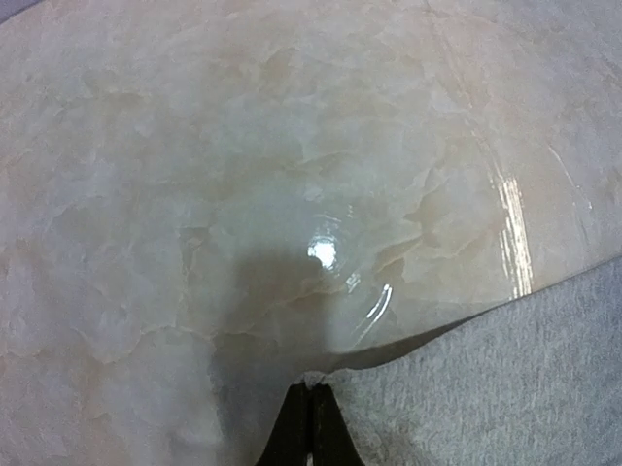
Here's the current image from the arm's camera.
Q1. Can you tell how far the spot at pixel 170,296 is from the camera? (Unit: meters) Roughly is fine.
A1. 0.13 meters.

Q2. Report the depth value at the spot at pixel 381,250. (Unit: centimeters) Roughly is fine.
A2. 13 centimeters.

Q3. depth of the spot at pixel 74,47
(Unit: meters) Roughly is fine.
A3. 0.15 meters.

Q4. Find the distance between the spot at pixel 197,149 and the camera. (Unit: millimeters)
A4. 137 millimeters.

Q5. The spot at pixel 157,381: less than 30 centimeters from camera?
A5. Yes.

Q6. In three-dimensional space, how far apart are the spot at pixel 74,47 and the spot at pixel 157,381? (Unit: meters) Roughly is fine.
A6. 0.20 meters.

